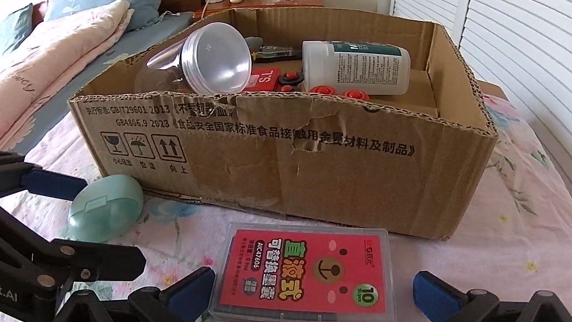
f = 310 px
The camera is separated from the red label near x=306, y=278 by 14.4 cm.
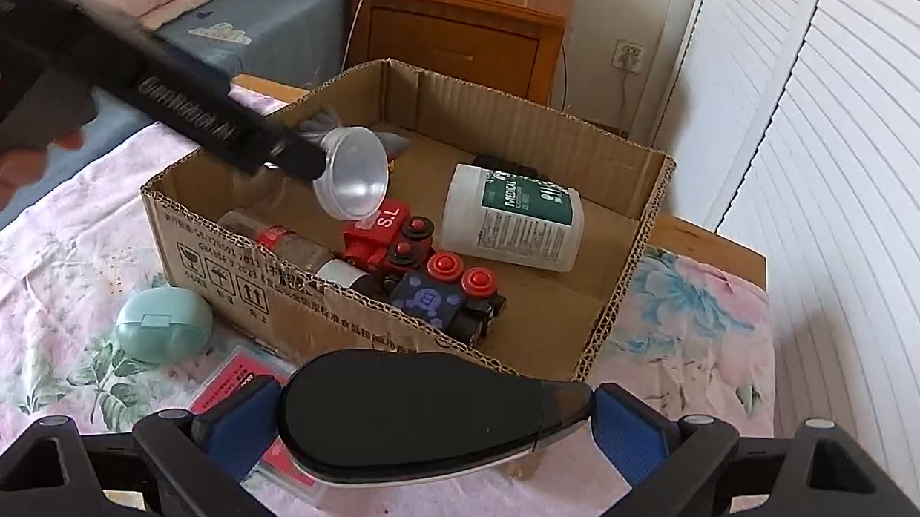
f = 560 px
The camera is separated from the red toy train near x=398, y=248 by 30.9 cm.
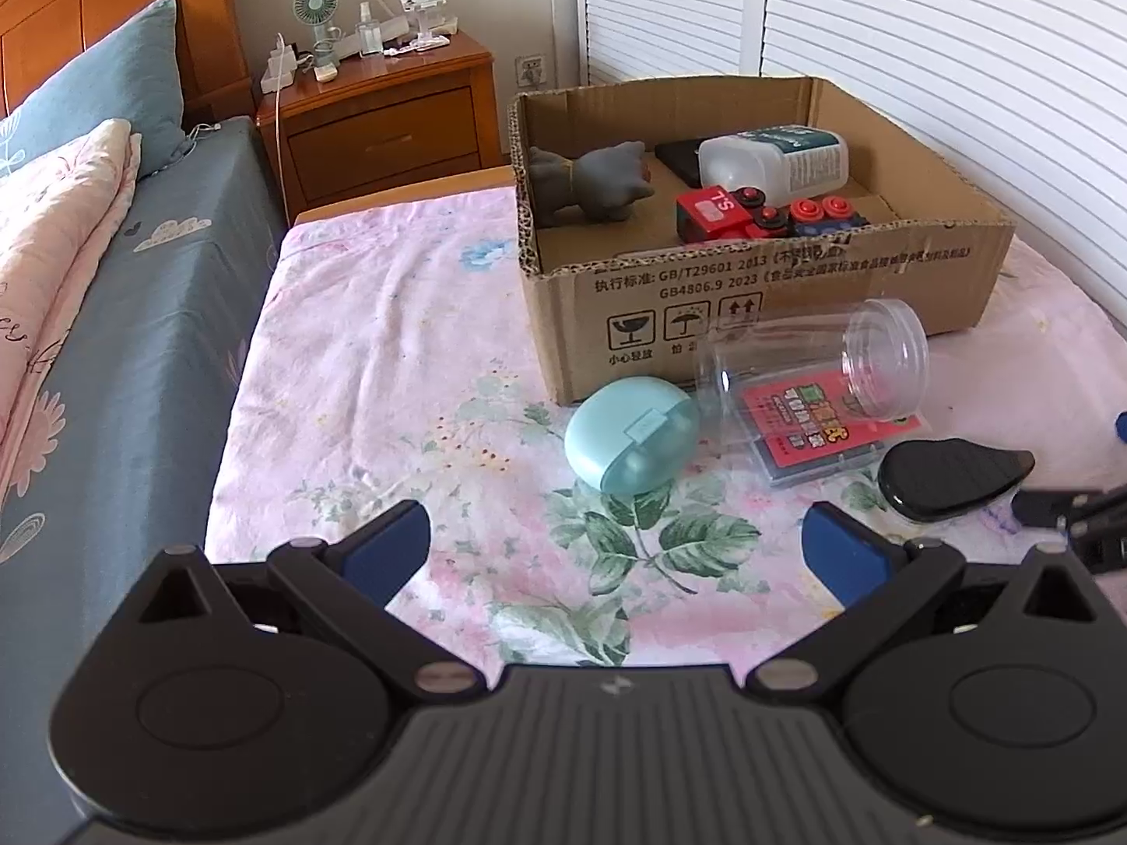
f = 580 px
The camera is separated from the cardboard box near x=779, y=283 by 24.1 cm.
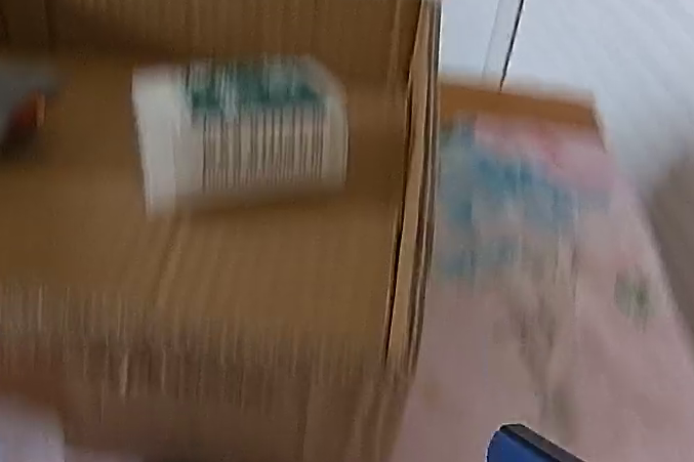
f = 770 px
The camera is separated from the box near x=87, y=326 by 20.1 cm.
